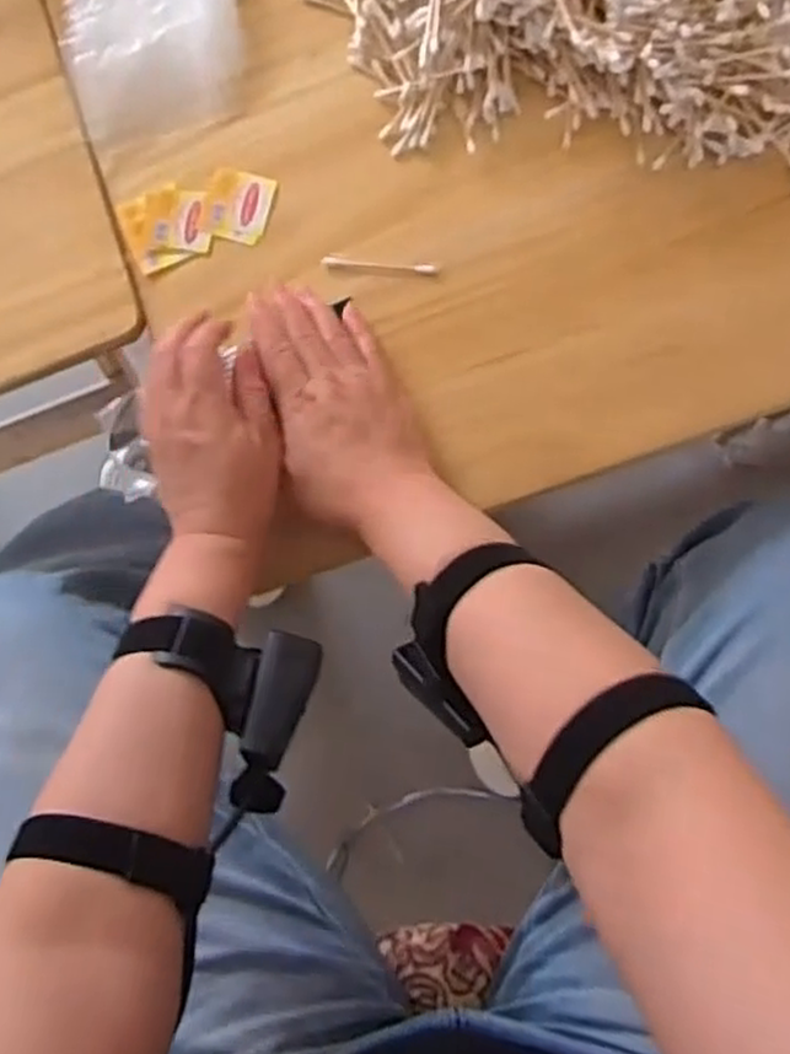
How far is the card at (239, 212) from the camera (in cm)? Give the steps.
Edge pixels: (247, 172), (229, 241)
True size ~ 4.7 cm
Apparent size = sqrt((247 - 229)**2 + (241 - 172)**2) = 71 px
Focal length ~ 910 px
Depth = focal length * true size / apparent size = 910 * 4.7 / 71 = 60.2 cm
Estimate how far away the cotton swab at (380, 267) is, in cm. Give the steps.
Edge pixels: (320, 262), (439, 271)
True size ~ 7.7 cm
Apparent size = sqrt((439 - 320)**2 + (271 - 262)**2) = 119 px
Depth = focal length * true size / apparent size = 910 * 7.7 / 119 = 58.9 cm
